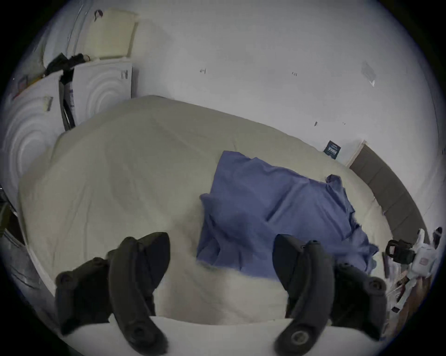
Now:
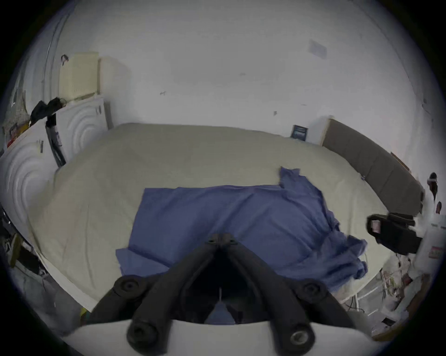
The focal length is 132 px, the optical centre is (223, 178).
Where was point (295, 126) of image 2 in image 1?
[330, 142]
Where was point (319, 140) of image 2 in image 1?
[348, 162]
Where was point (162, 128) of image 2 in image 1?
[196, 109]
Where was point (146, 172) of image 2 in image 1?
[181, 159]
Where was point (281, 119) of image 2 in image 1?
[320, 131]
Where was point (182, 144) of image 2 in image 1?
[223, 133]
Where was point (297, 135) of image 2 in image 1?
[330, 152]
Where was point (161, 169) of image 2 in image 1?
[203, 161]
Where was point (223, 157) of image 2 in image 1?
[272, 161]
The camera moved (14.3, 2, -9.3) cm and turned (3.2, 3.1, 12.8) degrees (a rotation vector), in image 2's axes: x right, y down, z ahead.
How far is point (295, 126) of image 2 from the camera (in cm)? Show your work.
Match in image 1: (330, 142)
Lens distortion: too large to triangulate
Depth by eye ~ 108.3 cm
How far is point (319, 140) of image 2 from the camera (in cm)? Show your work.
Match in image 1: (348, 162)
Lens distortion: too large to triangulate
Depth by eye ~ 111.9 cm
